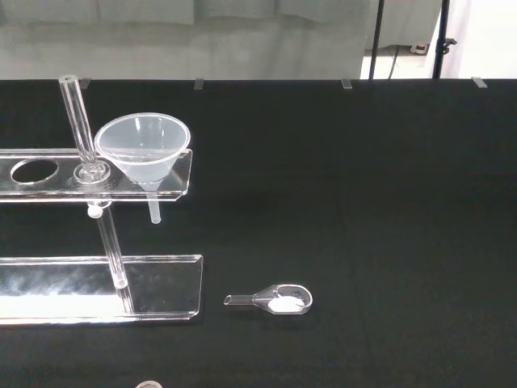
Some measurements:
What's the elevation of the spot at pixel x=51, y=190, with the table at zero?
Its height is 185 mm.

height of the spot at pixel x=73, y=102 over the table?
It's 262 mm up.

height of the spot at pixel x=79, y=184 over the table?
It's 184 mm up.

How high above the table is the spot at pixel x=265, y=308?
Its height is 0 mm.

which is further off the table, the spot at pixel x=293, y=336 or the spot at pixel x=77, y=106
The spot at pixel x=77, y=106 is higher.

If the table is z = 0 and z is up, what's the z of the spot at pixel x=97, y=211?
Its height is 151 mm.

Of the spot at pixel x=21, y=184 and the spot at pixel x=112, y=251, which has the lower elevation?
The spot at pixel x=112, y=251 is lower.

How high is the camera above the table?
It's 494 mm up.

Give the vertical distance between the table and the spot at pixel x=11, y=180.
It's 189 mm up.

